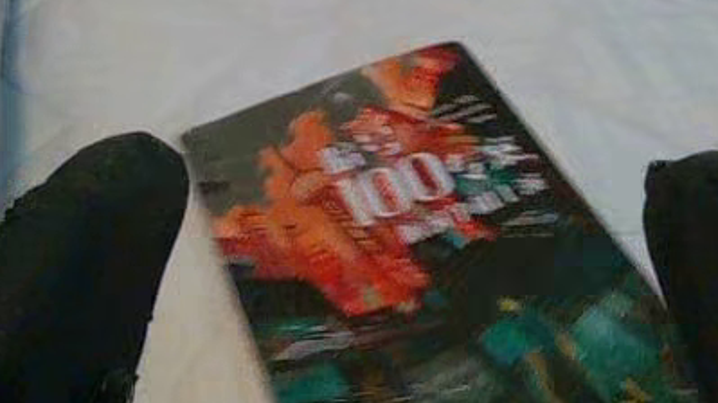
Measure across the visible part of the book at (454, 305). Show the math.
Real size: about 15.6 cm
Endpoints: (268, 376), (618, 244)
Size in the image = sqrt((618 - 268)^2 + (376 - 244)^2) = 374 px
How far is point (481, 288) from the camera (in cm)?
30.0
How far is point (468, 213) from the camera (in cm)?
32.5
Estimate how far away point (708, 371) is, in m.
0.084
